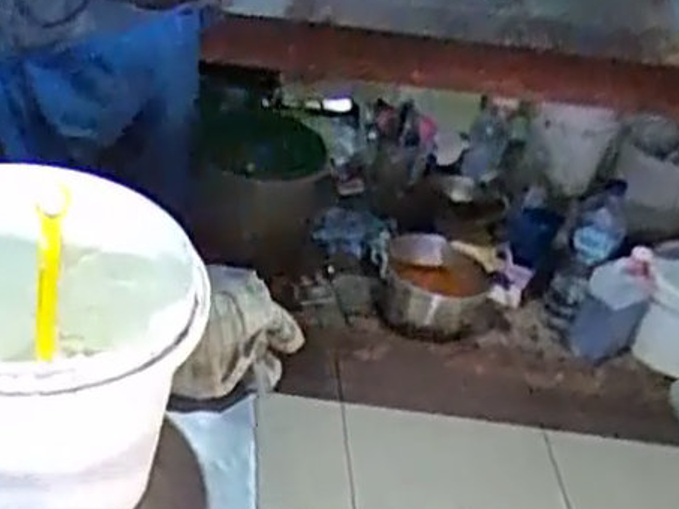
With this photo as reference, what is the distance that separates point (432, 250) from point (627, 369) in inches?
16.58

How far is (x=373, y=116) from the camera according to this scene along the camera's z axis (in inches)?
95.24

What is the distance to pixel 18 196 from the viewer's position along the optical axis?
677 mm

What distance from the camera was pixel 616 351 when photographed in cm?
205.7

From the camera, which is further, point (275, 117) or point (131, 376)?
point (275, 117)

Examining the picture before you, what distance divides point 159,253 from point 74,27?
2.161ft

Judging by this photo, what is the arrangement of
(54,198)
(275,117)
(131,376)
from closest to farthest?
(131,376), (54,198), (275,117)

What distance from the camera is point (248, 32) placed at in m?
1.536

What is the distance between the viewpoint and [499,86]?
1795 millimetres

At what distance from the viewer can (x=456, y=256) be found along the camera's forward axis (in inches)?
81.54

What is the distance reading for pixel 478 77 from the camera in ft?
5.804

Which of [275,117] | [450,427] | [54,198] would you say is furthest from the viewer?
[275,117]

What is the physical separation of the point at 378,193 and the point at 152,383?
5.717 ft

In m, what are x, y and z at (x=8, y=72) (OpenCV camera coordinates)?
(-0.432, -0.242, 1.305)

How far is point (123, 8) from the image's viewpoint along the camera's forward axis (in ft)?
4.044

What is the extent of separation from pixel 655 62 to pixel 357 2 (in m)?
0.528

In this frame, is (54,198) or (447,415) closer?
(54,198)

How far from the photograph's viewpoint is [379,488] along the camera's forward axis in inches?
75.40

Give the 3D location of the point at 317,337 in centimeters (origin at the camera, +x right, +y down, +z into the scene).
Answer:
(-4.4, 15.2, 190.0)

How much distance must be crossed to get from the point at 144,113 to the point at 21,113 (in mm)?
209

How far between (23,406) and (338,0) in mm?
1189

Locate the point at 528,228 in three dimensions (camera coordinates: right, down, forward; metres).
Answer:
(0.354, -0.048, 2.131)
